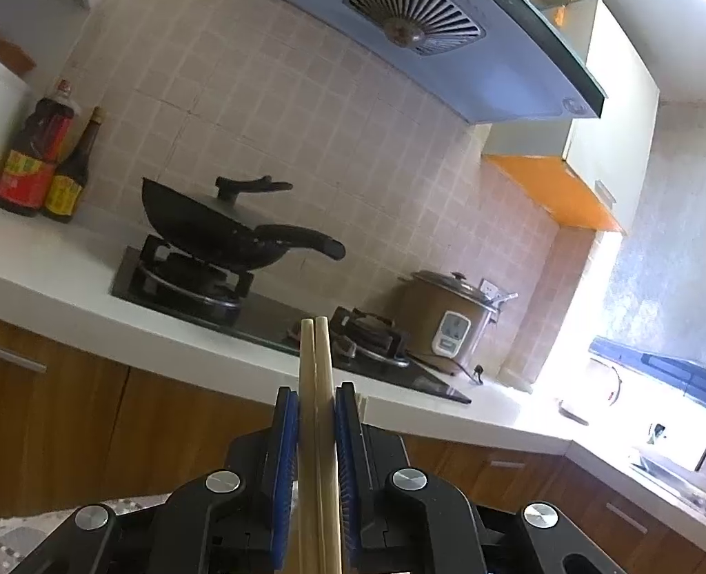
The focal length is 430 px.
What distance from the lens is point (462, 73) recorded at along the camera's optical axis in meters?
1.07

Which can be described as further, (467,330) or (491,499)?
(467,330)

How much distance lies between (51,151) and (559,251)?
1.74m

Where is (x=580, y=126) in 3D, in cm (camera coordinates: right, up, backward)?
(69.8, 48.3, -109.2)

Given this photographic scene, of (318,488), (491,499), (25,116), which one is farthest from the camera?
(491,499)

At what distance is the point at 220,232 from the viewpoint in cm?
66.1

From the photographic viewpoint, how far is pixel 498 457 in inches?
33.39

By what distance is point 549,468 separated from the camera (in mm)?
978

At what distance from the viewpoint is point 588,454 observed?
92.9 centimetres

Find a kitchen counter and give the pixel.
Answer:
(43, 267)

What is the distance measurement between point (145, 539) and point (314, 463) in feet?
0.17

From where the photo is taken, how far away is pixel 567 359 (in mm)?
1553

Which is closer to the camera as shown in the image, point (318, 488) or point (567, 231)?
point (318, 488)

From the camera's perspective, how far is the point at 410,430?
683mm

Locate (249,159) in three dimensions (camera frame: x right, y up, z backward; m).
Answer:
(-0.261, 0.329, -1.039)

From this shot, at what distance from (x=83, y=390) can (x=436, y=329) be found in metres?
0.89

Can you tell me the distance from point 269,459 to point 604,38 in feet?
5.30

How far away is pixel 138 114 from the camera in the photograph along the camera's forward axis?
879mm
